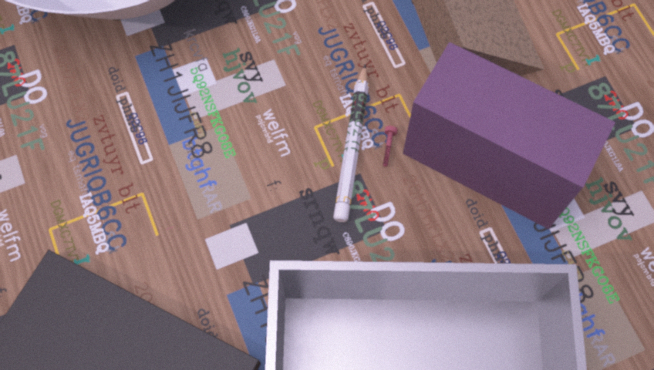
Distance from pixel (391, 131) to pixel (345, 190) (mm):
45 mm
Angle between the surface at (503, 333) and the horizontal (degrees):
0°
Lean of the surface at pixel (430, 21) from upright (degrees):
0°
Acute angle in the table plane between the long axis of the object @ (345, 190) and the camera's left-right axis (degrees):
81°
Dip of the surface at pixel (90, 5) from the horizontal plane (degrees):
0°
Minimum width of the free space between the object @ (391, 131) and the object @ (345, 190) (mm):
13 mm
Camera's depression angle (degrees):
69°
